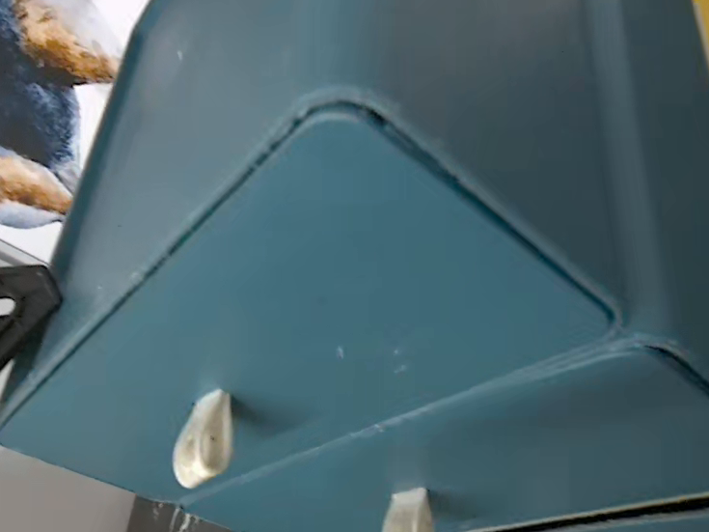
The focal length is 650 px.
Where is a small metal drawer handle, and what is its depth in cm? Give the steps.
Location: (204, 445)
Opposite edges: (203, 396), (203, 483)
Size in the image = 483 - 396 = 87 px
True size: about 2.2 cm
Depth = focal length * true size / size in the image = 650 * 2.2 / 87 = 16.4 cm
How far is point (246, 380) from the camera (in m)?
0.163
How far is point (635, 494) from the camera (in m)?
0.174
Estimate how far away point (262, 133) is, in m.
0.108
